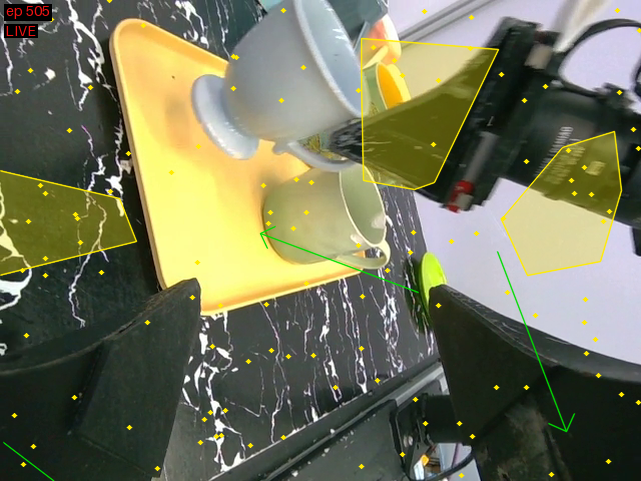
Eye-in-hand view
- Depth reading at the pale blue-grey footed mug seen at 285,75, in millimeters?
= 218
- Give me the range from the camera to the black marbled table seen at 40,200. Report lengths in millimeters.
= 208
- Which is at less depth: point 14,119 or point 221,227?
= point 14,119
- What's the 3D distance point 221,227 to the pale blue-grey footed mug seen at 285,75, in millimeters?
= 140
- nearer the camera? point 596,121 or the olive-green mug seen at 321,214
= point 596,121
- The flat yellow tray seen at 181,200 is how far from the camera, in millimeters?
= 288
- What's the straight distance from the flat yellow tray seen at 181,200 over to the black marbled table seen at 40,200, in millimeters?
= 94
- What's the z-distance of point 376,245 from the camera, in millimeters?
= 340
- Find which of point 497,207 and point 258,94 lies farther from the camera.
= point 497,207
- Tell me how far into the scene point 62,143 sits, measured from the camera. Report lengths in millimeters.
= 225
